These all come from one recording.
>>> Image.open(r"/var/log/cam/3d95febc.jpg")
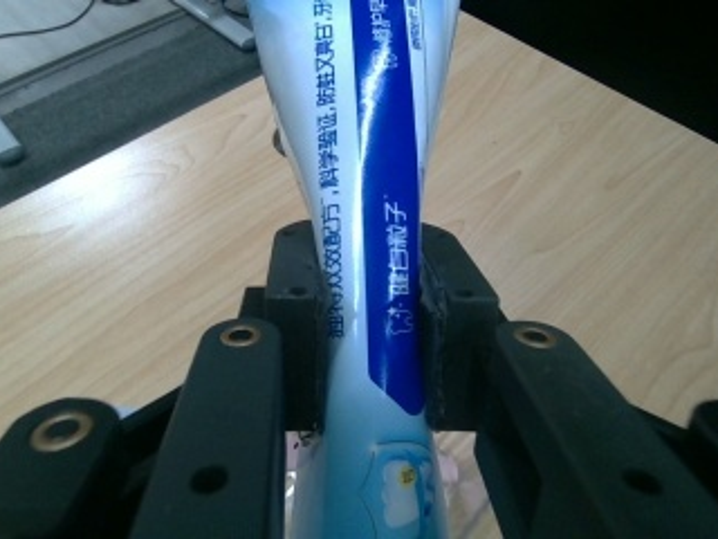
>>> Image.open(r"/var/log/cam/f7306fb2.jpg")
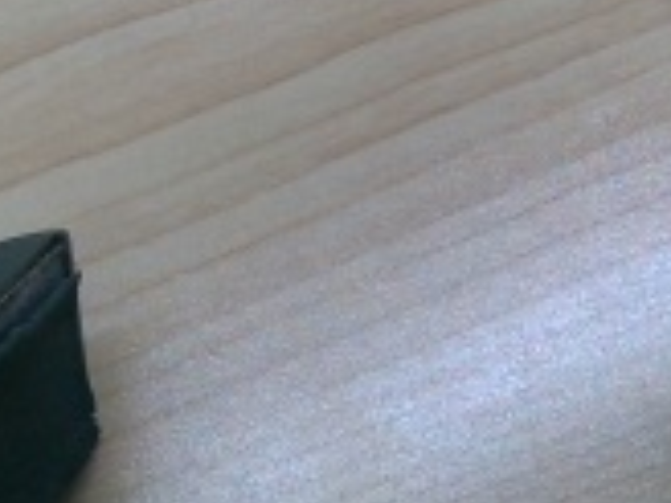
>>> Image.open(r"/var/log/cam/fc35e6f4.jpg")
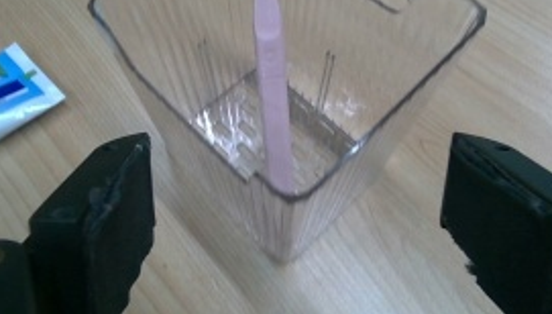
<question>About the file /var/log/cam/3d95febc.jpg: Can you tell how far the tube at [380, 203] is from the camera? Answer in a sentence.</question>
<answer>That's 0.088m.</answer>
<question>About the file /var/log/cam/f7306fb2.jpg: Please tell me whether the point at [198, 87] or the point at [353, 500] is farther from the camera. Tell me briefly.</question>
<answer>the point at [198, 87]</answer>
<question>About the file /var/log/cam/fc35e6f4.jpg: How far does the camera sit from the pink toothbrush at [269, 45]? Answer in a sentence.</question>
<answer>It's 0.181m away.</answer>
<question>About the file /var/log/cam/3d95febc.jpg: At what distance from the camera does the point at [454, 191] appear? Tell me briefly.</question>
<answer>About 0.355m.</answer>
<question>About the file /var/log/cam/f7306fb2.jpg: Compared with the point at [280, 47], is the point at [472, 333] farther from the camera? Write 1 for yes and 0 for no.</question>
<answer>0</answer>
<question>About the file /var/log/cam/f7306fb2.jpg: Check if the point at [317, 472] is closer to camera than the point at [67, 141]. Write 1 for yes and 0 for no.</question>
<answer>1</answer>
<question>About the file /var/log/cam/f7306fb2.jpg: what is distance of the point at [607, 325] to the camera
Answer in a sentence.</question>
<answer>The point at [607, 325] sits about 0.108m away.</answer>
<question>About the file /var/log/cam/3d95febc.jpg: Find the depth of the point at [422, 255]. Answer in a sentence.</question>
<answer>That's 0.096m.</answer>
